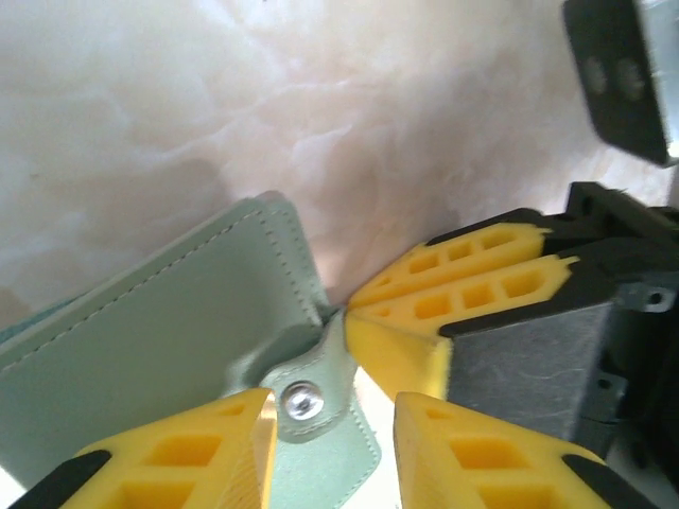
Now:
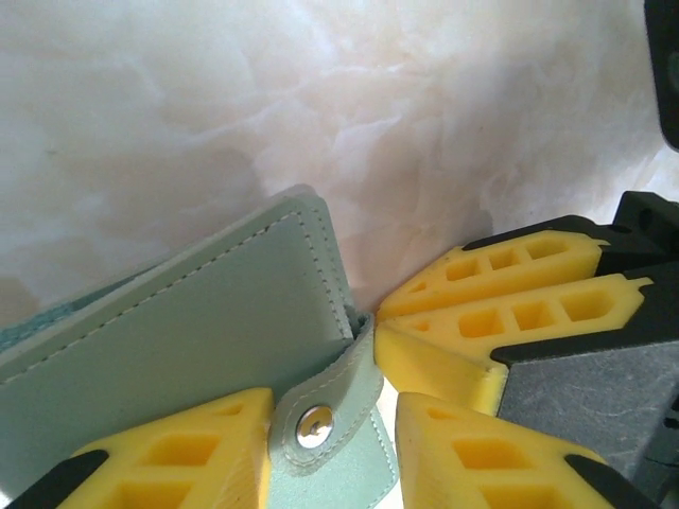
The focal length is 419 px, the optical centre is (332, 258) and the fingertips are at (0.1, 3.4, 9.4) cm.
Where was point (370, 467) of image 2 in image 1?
[351, 448]
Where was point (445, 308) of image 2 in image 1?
[404, 295]
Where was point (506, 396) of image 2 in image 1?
[454, 367]
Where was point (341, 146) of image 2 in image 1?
[299, 156]
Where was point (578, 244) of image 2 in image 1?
[525, 233]
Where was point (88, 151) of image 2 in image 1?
[67, 173]
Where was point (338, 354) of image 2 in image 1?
[310, 344]
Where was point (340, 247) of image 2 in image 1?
[307, 247]
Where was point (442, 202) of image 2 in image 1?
[401, 200]
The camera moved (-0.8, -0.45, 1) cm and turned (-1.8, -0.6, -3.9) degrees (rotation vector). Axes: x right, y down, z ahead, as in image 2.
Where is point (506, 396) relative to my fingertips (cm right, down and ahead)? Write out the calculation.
Same point in image 1: (454, 367)
Lens distortion: small
Without the rotation = (454, 367) rotated by (1.8, 0.6, 3.9) degrees = (451, 361)
Shift in x = 451 − 506 = -55 px
Pixels from centre = 451 − 332 = 119 px
Depth = (focal length × move right − pixels from centre × move ahead) / shift = (419 × (-0.8) − 119 × 1) / (-55) = (-335.2 − 119) / (-55) = -454.2 / (-55) = 8.3 cm
Right of the camera = (x − centre x) × depth / focal length = (506 − 332) × 8.3 / 419 = 3.4 cm
Down from the camera = (y − centre y) × depth / focal length = (396 − 258) × 8.3 / 419 = 2.7 cm
Offset = (right, down, depth) − fingertips = (3.4, 2.7, 8.3) − (0.1, 3.4, 9.4) = (3.3, -0.7, -1.1) cm
If I closed now, would that point be between the fingertips? maybe
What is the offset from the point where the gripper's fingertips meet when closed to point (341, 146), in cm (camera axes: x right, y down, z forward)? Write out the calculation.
Same point in image 1: (299, 156)
Lens distortion: small
Without the rotation = (299, 156) rotated by (1.8, 0.6, 3.9) degrees = (311, 140)
Shift in x = 311 − 341 = -30 px
Pixels from centre = 311 − 332 = -21 px
Depth = (focal length × move right − pixels from centre × move ahead) / shift = (419 × (-0.8) − (-21) × 1) / (-30) = (-335.2 − (-21)) / (-30) = -314.2 / (-30) = 10.5 cm
Right of the camera = (x − centre x) × depth / focal length = (341 − 332) × 10.5 / 419 = 0.2 cm
Down from the camera = (y − centre y) × depth / focal length = (146 − 258) × 10.5 / 419 = -2.8 cm
Offset = (right, down, depth) − fingertips = (0.2, -2.8, 10.5) − (0.1, 3.4, 9.4) = (0.1, -6.2, 1.1) cm
If I closed now, would that point be between the fingertips? no
